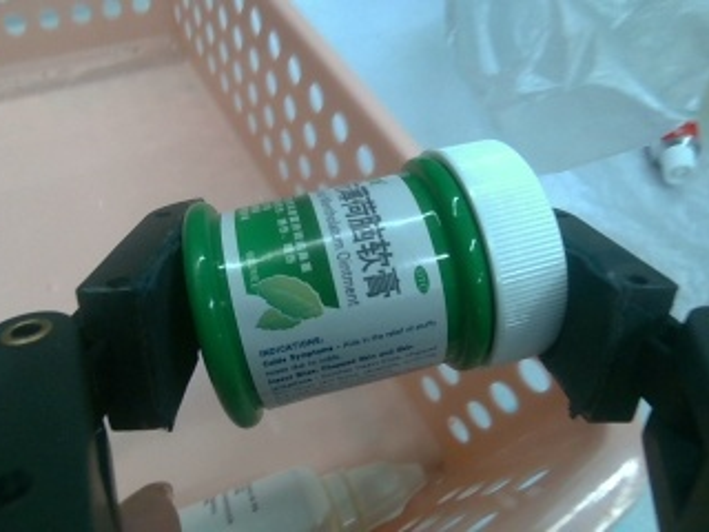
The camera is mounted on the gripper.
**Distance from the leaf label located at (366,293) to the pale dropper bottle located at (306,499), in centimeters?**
9 centimeters.

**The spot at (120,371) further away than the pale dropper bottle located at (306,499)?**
No.

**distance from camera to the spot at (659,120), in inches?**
11 inches.

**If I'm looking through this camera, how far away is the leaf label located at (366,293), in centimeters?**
7 centimeters.

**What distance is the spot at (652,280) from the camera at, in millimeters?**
63 millimeters.

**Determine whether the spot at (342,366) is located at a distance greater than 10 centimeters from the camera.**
No.

